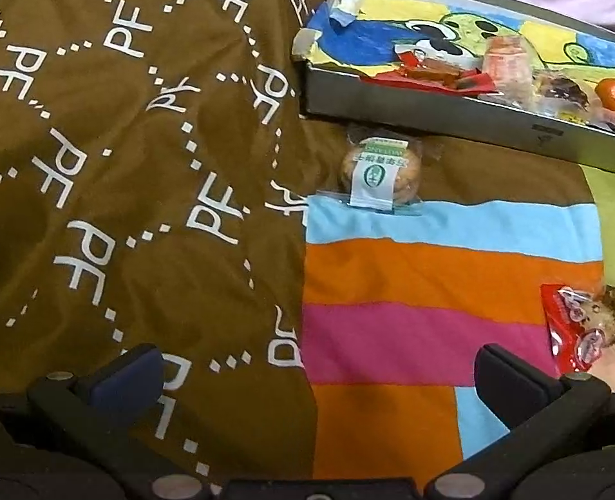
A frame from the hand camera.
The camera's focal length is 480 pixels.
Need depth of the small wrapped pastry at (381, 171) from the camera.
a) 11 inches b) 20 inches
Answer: a
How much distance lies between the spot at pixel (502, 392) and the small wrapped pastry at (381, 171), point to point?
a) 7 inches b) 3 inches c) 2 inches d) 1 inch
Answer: a
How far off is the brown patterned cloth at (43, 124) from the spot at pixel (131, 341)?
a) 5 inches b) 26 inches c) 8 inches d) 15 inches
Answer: a
